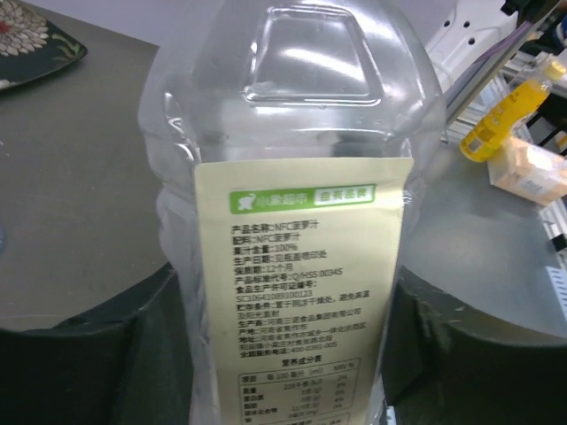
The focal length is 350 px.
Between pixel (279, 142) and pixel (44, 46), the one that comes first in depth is pixel (279, 142).
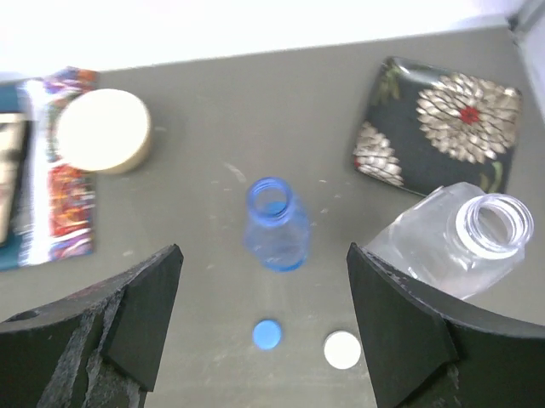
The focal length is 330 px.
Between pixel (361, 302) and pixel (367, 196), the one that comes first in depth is pixel (361, 302).
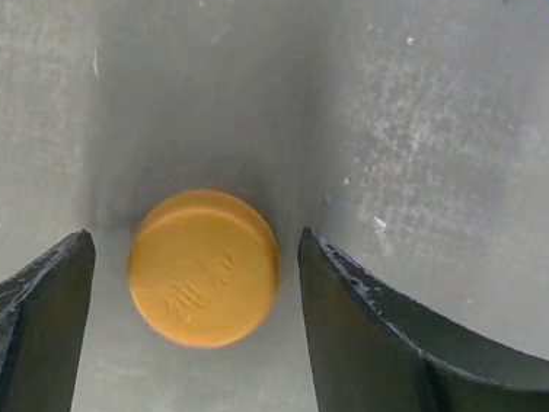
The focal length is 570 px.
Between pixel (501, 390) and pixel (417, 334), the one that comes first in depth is pixel (501, 390).
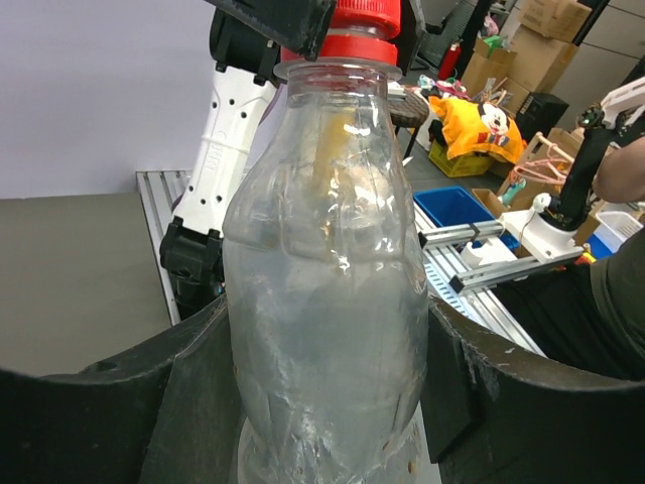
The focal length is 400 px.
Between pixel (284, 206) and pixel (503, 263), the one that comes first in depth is pixel (284, 206).
